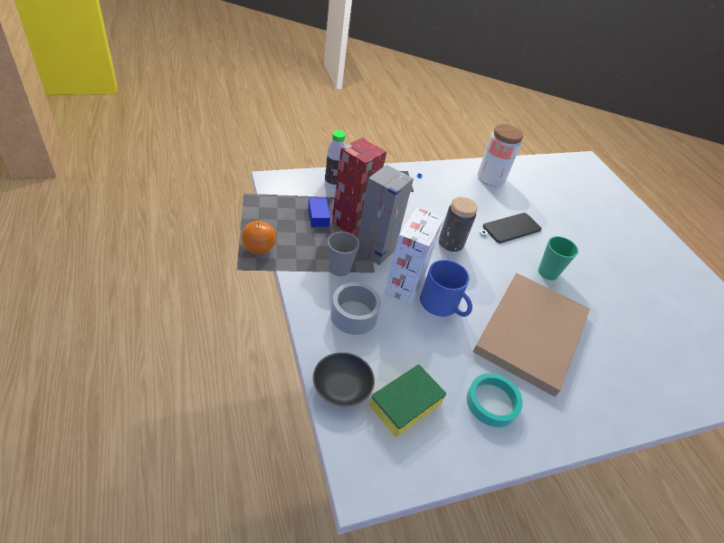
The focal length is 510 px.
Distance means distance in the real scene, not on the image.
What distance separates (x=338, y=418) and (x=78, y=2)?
2.45 meters

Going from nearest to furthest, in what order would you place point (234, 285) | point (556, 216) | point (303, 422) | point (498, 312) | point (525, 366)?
1. point (525, 366)
2. point (498, 312)
3. point (556, 216)
4. point (303, 422)
5. point (234, 285)

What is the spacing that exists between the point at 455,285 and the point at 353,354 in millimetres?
289

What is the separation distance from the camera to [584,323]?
106.3 centimetres

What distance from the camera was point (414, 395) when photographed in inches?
34.46

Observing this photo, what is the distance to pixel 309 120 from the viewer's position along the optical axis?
277.4 centimetres

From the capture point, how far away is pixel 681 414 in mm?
967

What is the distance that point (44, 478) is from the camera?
1.36m

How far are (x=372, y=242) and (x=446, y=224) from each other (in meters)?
0.18

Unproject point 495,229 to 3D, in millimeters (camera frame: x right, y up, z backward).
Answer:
(332, 105, -1264)

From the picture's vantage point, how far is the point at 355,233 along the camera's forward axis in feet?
3.88

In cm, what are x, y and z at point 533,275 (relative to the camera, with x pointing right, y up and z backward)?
(39.7, -0.9, -117.9)

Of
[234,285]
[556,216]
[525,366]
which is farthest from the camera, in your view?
[234,285]

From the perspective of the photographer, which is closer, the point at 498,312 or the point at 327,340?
the point at 327,340

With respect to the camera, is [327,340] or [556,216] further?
[556,216]

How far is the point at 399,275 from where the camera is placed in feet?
3.36

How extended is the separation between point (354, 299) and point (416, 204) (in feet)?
1.25

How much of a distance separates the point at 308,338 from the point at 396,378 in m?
0.19

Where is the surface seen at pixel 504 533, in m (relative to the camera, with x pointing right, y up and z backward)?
(0.398, -0.731, -1.420)

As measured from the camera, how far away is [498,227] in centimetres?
127.0

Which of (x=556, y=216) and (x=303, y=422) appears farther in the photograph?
(x=303, y=422)

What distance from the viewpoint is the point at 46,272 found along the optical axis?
1.82 meters

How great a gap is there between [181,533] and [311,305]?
0.76 meters
